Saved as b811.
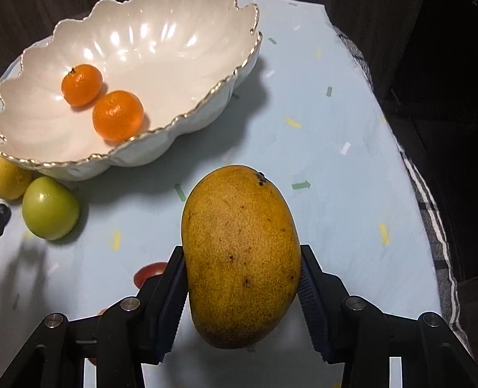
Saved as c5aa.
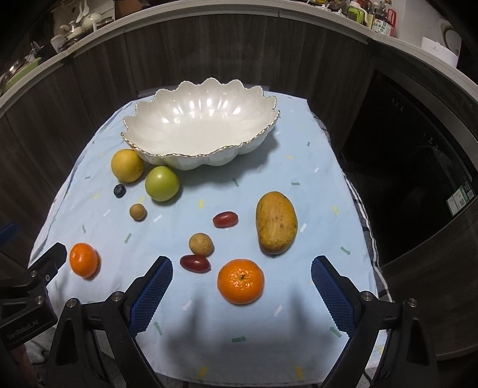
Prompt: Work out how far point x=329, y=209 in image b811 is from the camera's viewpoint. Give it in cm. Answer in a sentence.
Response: The photo places point x=329, y=209 in image b811 at a depth of 18.6 cm.

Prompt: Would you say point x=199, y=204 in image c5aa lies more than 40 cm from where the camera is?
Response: No

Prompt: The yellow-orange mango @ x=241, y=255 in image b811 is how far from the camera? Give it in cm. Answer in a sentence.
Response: The range from the camera to the yellow-orange mango @ x=241, y=255 in image b811 is 9.4 cm.

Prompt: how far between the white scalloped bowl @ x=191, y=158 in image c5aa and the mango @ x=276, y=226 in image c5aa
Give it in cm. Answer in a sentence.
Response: The vector from the white scalloped bowl @ x=191, y=158 in image c5aa to the mango @ x=276, y=226 in image c5aa has a length of 13.0 cm.

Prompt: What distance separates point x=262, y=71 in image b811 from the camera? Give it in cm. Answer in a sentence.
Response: The distance from the camera to point x=262, y=71 in image b811 comes out to 26.4 cm.

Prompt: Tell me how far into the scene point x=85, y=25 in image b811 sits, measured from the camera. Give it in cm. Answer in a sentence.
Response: The photo places point x=85, y=25 in image b811 at a depth of 26.1 cm.

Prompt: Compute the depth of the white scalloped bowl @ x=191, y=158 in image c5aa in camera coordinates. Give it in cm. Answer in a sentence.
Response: Looking through the camera, the white scalloped bowl @ x=191, y=158 in image c5aa is about 21.6 cm away.

